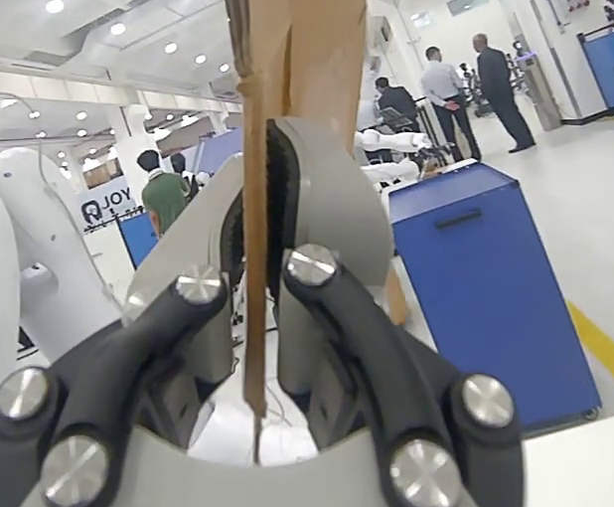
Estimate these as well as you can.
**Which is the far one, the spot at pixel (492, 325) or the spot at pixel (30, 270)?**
spot at pixel (492, 325)

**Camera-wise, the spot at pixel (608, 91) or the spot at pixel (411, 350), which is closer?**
spot at pixel (411, 350)

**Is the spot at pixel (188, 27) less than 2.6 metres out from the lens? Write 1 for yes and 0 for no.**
0

